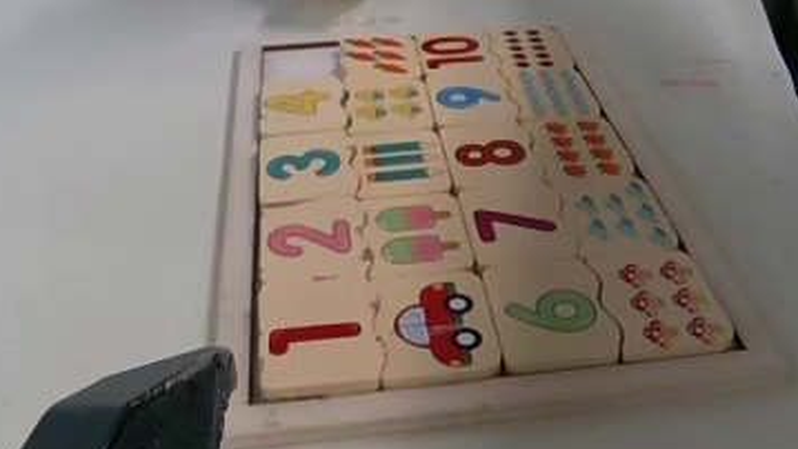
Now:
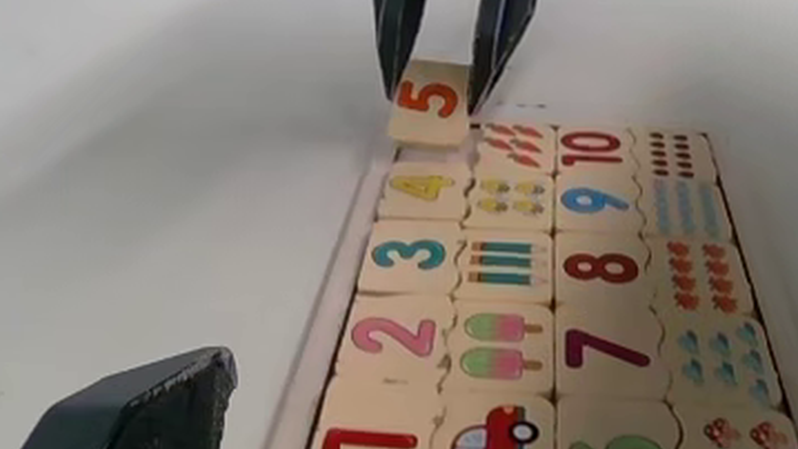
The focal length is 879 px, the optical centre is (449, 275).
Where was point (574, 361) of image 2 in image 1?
[488, 236]
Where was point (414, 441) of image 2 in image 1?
[357, 327]
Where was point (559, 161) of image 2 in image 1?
[424, 65]
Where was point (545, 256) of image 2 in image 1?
[435, 150]
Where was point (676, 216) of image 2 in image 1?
[547, 101]
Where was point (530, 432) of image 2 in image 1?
[464, 302]
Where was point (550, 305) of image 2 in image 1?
[451, 192]
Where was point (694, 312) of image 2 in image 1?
[584, 179]
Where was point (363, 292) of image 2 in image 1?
[267, 205]
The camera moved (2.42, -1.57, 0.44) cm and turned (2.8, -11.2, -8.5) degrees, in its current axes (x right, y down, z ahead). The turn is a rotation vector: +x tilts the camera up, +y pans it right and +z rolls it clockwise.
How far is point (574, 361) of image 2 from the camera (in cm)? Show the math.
In image 1: (488, 236)
Lens distortion: small
Corrected for the turn = (488, 236) rotated by (-2.8, 11.2, 8.5) degrees = (666, 298)
Shift in x = 666 - 574 = 92 px
Pixels from centre = 666 - 449 = 217 px
Depth = (focal length × move right - pixels from centre × move ahead) / shift = (879 × 2.42 - 217 × 0.44) / 92 = (2127.18 - 95.48) / 92 = 2031.7 / 92 = 22.1 cm
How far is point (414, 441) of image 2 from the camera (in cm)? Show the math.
In image 1: (357, 327)
Lens distortion: small
Corrected for the turn = (357, 327) rotated by (-2.8, 11.2, 8.5) degrees = (519, 369)
Shift in x = 519 - 414 = 105 px
Pixels from centre = 519 - 449 = 70 px
Depth = (focal length × move right - pixels from centre × move ahead) / shift = (879 × 2.42 - 70 × 0.44) / 105 = (2127.18 - 30.8) / 105 = 2096.38 / 105 = 20.0 cm
